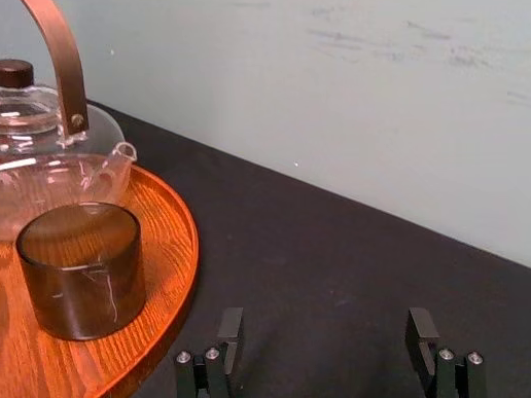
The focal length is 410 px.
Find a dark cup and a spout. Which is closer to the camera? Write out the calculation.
Dark cup: at (79, 249), depth ≈ 27.0 cm
Spout: at (105, 184), depth ≈ 30.3 cm
Comparison: 27.0 < 30.3
Closer: dark cup
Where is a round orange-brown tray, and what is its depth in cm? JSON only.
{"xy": [49, 387], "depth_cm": 21.5}
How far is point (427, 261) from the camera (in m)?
0.36
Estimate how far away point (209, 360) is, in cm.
15.2
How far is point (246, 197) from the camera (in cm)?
41.2
